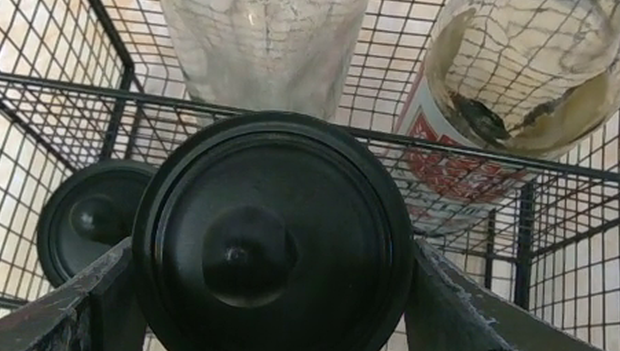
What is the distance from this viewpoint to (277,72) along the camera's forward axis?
18.4 cm

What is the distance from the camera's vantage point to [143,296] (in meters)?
0.125

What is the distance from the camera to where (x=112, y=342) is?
10.7 cm

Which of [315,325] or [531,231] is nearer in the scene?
[315,325]

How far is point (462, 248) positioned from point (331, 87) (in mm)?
194

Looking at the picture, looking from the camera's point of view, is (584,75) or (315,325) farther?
(584,75)

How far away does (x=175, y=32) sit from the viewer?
19.0 cm

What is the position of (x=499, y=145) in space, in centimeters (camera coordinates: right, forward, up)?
(6.4, 20.1, 1.0)

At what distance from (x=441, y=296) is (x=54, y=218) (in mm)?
173

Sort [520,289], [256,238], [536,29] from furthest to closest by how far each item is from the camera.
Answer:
[520,289]
[536,29]
[256,238]

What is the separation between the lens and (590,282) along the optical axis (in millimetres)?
378

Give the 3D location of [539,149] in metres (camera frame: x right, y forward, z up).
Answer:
(0.076, 0.199, 0.009)

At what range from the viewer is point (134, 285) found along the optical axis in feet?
0.407

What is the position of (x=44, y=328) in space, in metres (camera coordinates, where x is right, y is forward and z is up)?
(-0.040, 0.088, -0.023)

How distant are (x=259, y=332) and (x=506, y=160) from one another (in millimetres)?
112

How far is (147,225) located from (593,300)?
1.103ft

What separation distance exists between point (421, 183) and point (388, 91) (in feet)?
0.523

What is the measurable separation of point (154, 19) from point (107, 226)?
25.5cm

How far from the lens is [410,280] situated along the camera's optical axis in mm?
128

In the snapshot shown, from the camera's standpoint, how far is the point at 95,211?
19.9 centimetres

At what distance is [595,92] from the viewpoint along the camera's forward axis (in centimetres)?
18.3

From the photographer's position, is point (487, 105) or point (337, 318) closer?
point (337, 318)

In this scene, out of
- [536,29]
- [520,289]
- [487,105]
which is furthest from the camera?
[520,289]
